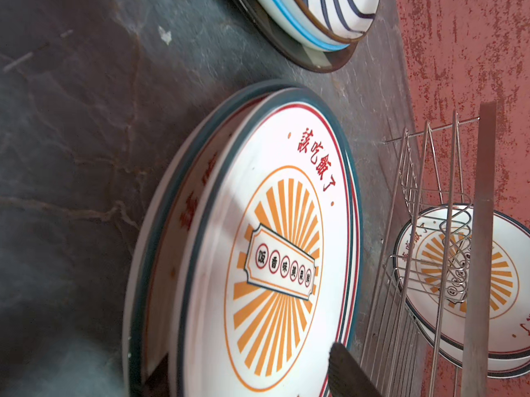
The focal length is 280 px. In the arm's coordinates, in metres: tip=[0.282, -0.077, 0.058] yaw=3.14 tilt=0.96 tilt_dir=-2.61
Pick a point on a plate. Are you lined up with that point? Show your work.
Plate: at (261, 320)
Where the gripper would land, going straight down: (207, 338)
Offset right in the picture ≈ 0.039 m
Offset up in the picture ≈ -0.007 m, after correcting for the viewing angle (in raw pixels, the point is above the landing spot)
Picture right, in the arm's axes = (cos(yaw), sin(yaw)) = (cos(3.14), sin(3.14)) = (-1.000, 0.002)
Picture up, in the arm's axes = (-sin(yaw), cos(yaw)) = (-0.002, -1.000)
Move = offset right × picture right + offset up × picture up = 0.039 × (-1.000, 0.002) + (-0.007) × (-0.002, -1.000) = (-0.039, 0.007) m
Goal = tip + move = (0.282, -0.077) + (-0.039, 0.007) = (0.243, -0.070) m
Distance to move = √((-0.039)² + 0.007²) = 0.040 m
Lined up (within 0.02 m)? 0.040 ≥ 0.02, so no
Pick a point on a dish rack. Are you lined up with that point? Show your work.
Dish rack: at (387, 363)
Where the gripper would land, going straight down: (207, 338)
Offset right in the picture ≈ 0.376 m
Offset up in the picture ≈ -0.190 m
Picture right, in the arm's axes = (cos(yaw), sin(yaw)) = (cos(3.14), sin(3.14)) = (-1.000, 0.002)
Picture up, in the arm's axes = (-sin(yaw), cos(yaw)) = (-0.002, -1.000)
Move = offset right × picture right + offset up × picture up = 0.376 × (-1.000, 0.002) + (-0.190) × (-0.002, -1.000) = (-0.376, 0.191) m
Goal = tip + move = (0.282, -0.077) + (-0.376, 0.191) = (-0.094, 0.114) m
Distance to move = √((-0.376)² + 0.191²) = 0.422 m
Lined up (within 0.02 m)? 0.422 ≥ 0.02, so no
